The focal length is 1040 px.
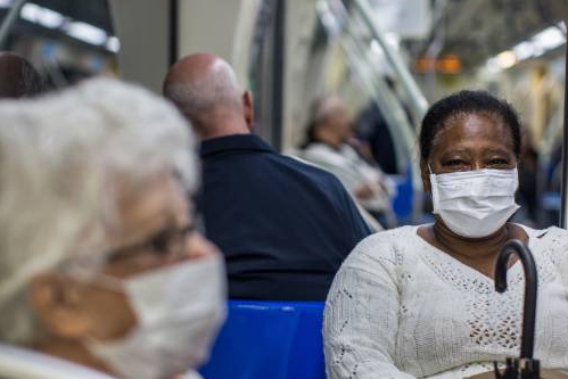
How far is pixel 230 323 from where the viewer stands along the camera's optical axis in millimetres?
2353

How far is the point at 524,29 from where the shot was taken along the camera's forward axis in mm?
19212

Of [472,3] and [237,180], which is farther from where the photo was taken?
[472,3]

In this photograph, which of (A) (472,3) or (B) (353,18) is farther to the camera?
(A) (472,3)

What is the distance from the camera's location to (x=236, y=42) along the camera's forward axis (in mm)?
4793

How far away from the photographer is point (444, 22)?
20.4 m

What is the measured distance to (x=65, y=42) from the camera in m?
4.84

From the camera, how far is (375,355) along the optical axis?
219 centimetres

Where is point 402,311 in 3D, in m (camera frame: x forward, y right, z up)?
(2.30, 0.26, -0.27)

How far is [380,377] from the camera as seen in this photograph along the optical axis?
214cm

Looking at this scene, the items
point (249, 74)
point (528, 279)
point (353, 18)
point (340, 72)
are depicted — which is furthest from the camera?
point (340, 72)

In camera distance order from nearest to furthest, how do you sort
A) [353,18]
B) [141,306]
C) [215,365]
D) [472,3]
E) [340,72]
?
[141,306]
[215,365]
[353,18]
[472,3]
[340,72]

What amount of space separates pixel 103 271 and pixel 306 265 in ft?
5.06

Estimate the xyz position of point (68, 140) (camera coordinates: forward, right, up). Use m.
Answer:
(1.19, -0.24, 0.06)

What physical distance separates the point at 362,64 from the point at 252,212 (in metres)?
10.8

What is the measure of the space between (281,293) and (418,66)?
20515mm

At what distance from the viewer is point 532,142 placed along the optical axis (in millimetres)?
11502

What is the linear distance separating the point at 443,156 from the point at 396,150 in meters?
8.14

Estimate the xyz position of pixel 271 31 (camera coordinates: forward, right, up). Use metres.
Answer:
(7.06, -0.08, 1.07)

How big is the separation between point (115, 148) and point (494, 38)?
871 inches

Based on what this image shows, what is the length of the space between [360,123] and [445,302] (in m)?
11.2

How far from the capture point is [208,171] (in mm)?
2813

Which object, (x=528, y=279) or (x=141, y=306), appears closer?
(x=141, y=306)
